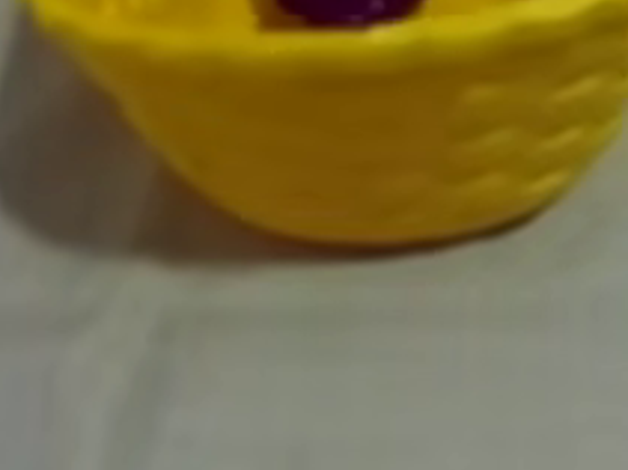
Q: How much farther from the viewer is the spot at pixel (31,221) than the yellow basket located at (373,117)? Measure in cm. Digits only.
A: 10.7
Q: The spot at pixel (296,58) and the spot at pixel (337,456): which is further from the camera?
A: spot at pixel (337,456)
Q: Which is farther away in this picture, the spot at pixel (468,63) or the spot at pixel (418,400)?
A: spot at pixel (418,400)
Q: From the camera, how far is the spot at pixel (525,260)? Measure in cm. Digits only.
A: 35.5
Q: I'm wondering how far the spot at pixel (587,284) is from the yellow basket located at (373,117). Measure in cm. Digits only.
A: 10.4
